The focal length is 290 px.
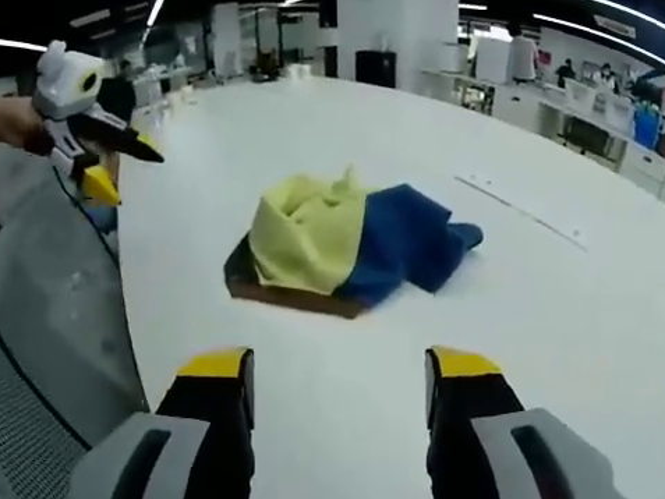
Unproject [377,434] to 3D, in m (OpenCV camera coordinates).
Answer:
(0.034, 0.146, 0.197)

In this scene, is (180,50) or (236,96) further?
(180,50)

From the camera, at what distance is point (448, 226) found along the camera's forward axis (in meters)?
0.31

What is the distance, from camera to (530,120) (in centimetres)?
175.2

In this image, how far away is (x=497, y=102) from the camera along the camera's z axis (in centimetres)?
189.5

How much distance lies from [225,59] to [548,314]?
681.9 cm

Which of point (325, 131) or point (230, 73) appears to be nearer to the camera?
point (325, 131)

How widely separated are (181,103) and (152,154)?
1.14 m

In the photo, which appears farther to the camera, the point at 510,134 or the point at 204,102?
the point at 204,102

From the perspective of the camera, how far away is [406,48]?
7.569 ft

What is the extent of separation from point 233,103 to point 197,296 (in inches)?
41.13

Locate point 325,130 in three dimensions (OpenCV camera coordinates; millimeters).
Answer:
(-19, -310, 727)

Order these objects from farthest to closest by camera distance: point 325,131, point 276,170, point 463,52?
1. point 463,52
2. point 325,131
3. point 276,170

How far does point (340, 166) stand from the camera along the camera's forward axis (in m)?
0.56

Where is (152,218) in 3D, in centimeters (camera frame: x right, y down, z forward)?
(-30.3, -4.6, 43.0)

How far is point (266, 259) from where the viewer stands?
32.4 centimetres

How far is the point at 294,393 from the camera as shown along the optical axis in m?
0.23

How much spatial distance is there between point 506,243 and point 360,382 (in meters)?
0.29

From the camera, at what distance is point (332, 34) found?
303.7 centimetres

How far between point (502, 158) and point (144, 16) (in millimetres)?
6978

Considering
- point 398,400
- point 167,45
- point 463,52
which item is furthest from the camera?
point 167,45

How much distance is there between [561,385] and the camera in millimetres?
200

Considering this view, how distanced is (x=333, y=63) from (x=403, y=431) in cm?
392.6
